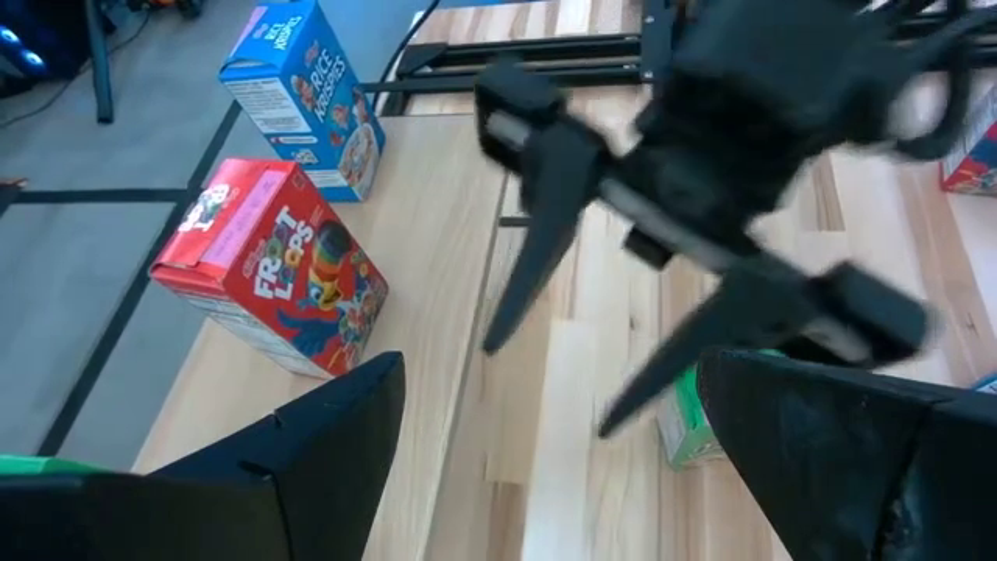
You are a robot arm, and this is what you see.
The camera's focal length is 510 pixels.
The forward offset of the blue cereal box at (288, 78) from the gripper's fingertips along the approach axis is 0.23 meters.
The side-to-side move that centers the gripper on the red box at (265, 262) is 0.12 meters left.
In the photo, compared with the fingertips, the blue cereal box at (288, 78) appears higher.
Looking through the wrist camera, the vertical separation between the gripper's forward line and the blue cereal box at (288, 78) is 0.07 meters up.
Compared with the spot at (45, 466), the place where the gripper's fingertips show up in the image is higher.
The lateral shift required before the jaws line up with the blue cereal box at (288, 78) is 0.14 meters left.
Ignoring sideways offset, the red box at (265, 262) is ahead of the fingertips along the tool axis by 0.13 meters.
